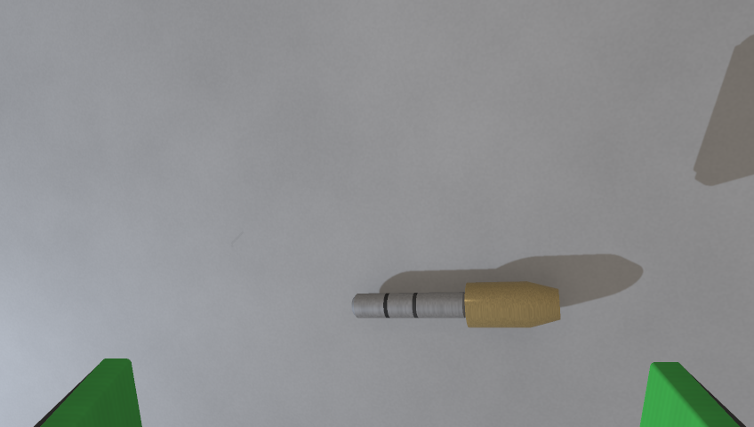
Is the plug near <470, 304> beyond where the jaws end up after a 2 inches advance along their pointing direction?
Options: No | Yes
No
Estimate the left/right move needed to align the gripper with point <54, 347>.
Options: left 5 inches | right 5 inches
left 5 inches
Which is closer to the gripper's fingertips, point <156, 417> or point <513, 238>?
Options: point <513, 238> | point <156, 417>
point <513, 238>
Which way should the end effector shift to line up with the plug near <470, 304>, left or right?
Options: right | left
right
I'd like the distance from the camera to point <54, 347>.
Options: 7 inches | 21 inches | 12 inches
7 inches
